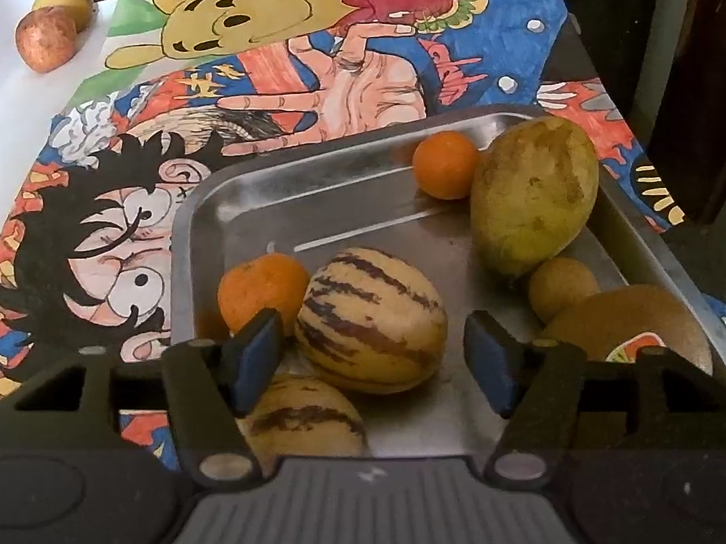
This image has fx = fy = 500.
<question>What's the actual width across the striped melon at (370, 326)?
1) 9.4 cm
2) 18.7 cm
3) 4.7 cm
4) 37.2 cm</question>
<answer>3) 4.7 cm</answer>
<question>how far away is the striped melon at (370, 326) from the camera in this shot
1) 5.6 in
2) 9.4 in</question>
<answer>1) 5.6 in</answer>
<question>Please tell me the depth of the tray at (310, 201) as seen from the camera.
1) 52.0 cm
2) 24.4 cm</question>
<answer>2) 24.4 cm</answer>
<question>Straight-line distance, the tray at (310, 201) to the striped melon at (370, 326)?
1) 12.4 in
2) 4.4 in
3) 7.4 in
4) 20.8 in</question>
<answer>2) 4.4 in</answer>
